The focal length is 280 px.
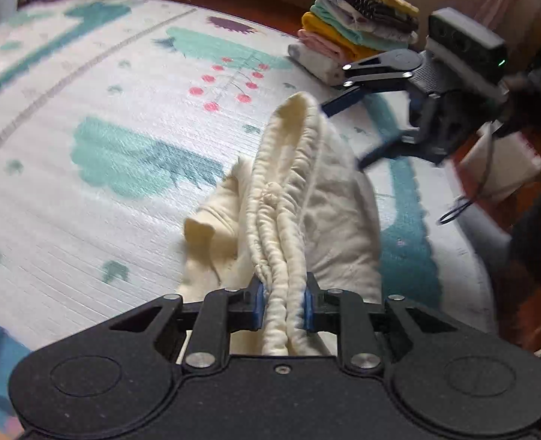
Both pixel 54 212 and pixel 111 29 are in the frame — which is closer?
pixel 54 212

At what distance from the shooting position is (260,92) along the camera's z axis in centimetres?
44.8

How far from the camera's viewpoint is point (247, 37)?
605mm

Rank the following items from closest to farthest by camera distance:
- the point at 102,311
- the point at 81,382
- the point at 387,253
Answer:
the point at 81,382, the point at 102,311, the point at 387,253

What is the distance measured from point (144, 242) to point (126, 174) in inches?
3.35

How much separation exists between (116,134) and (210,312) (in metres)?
0.298

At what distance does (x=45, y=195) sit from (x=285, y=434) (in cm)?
30.0

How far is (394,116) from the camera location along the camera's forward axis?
1.994 ft

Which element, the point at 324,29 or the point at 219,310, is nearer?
the point at 219,310

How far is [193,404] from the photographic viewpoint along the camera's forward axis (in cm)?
4.7

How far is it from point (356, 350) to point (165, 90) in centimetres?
42.2

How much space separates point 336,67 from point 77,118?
49.7cm

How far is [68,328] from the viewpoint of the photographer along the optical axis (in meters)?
0.167

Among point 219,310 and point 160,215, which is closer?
point 219,310

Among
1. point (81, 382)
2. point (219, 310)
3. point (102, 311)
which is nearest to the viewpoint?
point (81, 382)

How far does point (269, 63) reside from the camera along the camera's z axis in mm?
537

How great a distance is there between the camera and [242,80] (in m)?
0.455

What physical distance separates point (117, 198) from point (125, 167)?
0.141 feet

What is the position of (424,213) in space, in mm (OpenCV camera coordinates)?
(252, -10, 409)

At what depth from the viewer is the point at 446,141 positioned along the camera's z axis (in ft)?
0.683

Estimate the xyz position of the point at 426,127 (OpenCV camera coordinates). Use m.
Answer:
(0.138, -0.083, 0.211)

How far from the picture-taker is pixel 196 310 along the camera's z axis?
92 mm

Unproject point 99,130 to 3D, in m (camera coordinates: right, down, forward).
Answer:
(-0.212, -0.109, 0.286)
